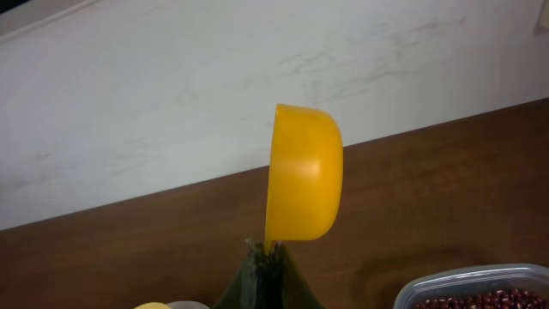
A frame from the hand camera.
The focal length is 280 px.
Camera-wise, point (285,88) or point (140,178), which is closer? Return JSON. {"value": "point (285,88)"}
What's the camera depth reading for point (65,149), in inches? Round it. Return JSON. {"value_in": 22}
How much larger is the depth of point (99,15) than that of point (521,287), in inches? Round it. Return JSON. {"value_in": 5}
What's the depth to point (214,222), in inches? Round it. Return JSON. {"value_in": 20}
